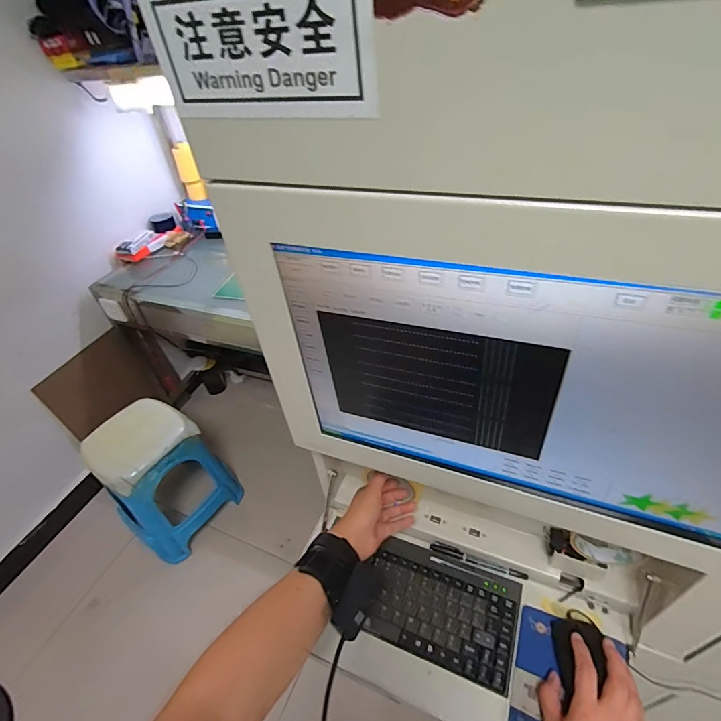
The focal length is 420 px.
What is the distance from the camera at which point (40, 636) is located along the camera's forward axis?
4.489 ft

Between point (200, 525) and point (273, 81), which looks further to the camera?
point (200, 525)

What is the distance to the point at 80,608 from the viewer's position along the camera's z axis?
143.3 centimetres

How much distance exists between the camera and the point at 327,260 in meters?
0.34

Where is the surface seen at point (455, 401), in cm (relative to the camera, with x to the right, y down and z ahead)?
(8.9, 3.9, 39.3)

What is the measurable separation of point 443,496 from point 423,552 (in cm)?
8.9

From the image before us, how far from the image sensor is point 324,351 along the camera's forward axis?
1.387 feet

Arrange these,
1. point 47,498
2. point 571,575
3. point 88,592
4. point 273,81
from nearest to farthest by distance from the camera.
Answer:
point 273,81, point 571,575, point 88,592, point 47,498

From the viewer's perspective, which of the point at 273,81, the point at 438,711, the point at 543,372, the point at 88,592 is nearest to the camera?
the point at 273,81

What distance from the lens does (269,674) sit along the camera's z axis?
1.232 feet

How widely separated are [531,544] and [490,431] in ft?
1.03

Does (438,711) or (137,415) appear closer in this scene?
(438,711)

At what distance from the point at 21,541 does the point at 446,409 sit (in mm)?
1905

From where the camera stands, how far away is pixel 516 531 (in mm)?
618

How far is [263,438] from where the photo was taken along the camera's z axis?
6.697 ft

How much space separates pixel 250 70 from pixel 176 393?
6.943 feet

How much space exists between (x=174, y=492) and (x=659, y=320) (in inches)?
71.43

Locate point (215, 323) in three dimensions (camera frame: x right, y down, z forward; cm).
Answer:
(-69.4, -17.5, 199.4)

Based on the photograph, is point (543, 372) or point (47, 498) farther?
point (47, 498)

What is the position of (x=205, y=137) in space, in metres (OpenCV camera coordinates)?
(-0.114, -0.164, 0.307)

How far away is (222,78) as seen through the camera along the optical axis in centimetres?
26.3

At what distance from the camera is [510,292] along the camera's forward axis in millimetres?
294

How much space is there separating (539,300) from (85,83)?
1.82 meters
